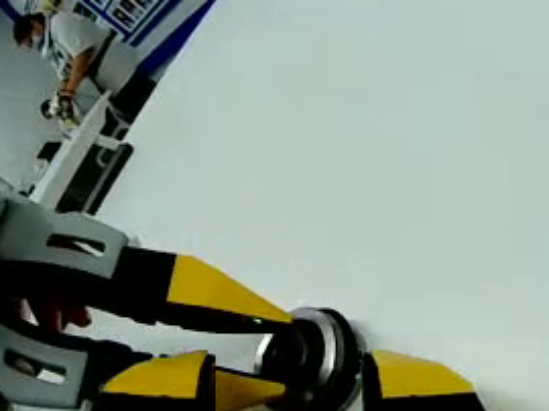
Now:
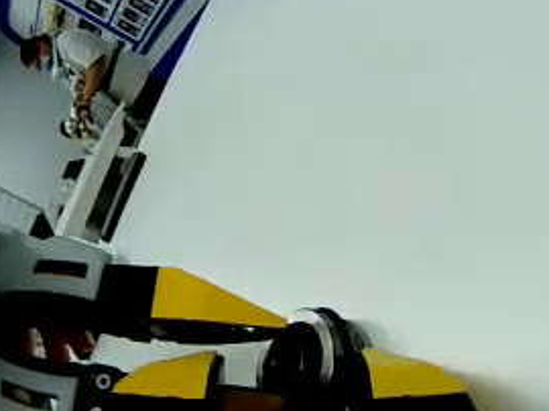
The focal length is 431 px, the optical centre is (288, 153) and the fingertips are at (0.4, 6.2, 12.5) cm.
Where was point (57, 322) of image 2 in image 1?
[60, 296]
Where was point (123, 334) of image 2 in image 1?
[126, 314]
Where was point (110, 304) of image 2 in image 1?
[124, 284]
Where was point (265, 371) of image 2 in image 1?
[265, 361]
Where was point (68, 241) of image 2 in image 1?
[82, 218]
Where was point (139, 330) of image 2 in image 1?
[146, 312]
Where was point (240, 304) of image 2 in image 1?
[250, 296]
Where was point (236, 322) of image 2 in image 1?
[246, 313]
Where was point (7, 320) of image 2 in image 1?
[11, 289]
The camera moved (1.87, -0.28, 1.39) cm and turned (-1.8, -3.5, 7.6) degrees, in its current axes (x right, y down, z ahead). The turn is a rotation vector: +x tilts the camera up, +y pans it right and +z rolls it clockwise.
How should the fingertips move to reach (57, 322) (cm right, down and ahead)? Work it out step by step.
Match in image 1: (60, 296)
Lens distortion: too large to triangulate
Estimated depth ≈ 15.2 cm
Right of the camera ≈ -9.6 cm
Down from the camera ≈ 7.1 cm
Offset = (right, down, depth) − fingertips = (-9.6, 7.1, 15.2) − (0.4, 6.2, 12.5) = (-10.0, 0.9, 2.7) cm
Between the fingers? no
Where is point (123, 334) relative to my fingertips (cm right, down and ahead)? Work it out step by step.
Match in image 1: (126, 314)
Lens distortion: too large to triangulate
Estimated depth ≈ 15.0 cm
Right of the camera ≈ -6.5 cm
Down from the camera ≈ 7.1 cm
Offset = (right, down, depth) − fingertips = (-6.5, 7.1, 15.0) − (0.4, 6.2, 12.5) = (-6.9, 0.9, 2.5) cm
Between the fingers? no
